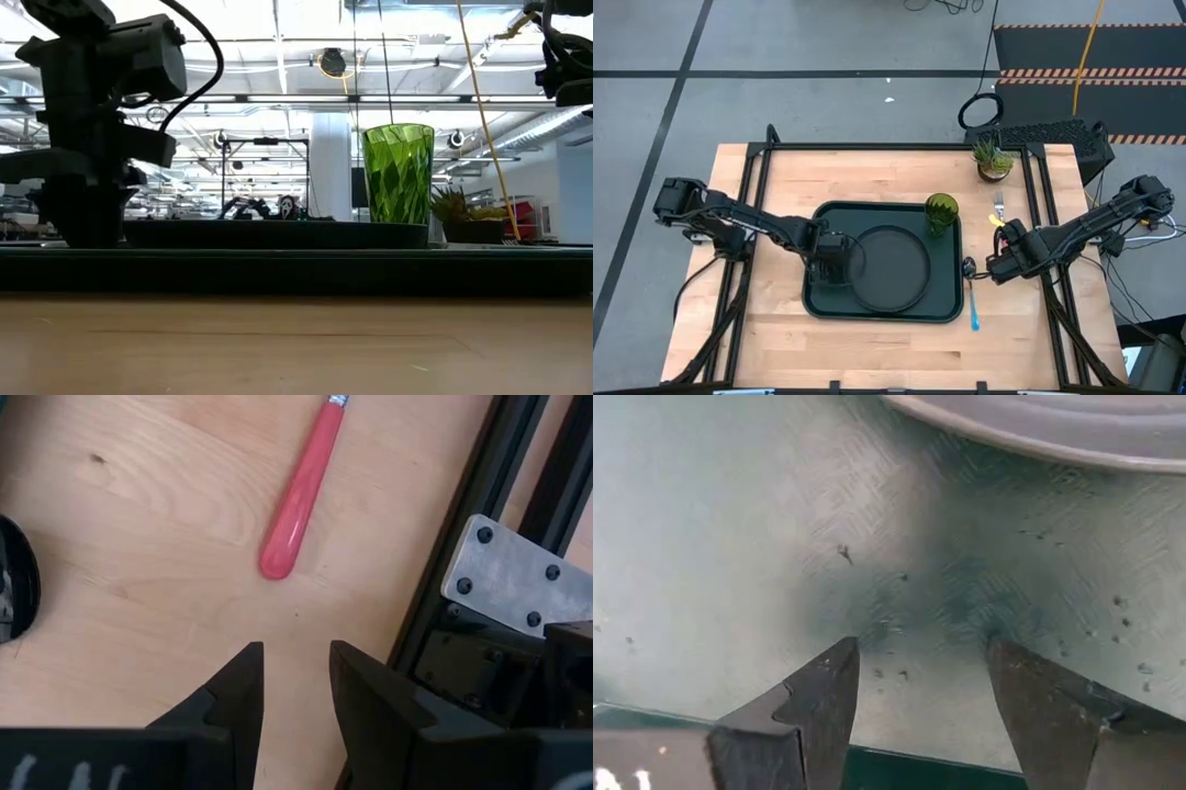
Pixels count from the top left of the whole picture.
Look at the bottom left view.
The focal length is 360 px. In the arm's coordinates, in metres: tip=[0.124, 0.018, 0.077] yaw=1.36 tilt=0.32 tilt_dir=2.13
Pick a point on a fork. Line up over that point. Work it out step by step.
Fork: at (300, 493)
Spot straight below the gripper: (245, 607)
Gap right in the picture ≈ 0.027 m
Gap up in the picture ≈ 0.058 m
Picture right, in the arm's axes = (cos(yaw), sin(yaw)) = (cos(1.36), sin(1.36)) = (0.209, 0.978)
Picture up, in the arm's axes = (-sin(yaw), cos(yaw)) = (-0.978, 0.209)
Move = gap right · picture right + gap up · picture up = 0.027 · (0.209, 0.978) + 0.058 · (-0.978, 0.209) = (-0.051, 0.039) m
Target = tip + move = (0.124, 0.018) + (-0.051, 0.039) = (0.073, 0.057) m
Distance to move = √((-0.051)² + 0.039²) = 0.064 m
Lined up before moving (within 0.02 m)? 0.064 ≥ 0.02, so no
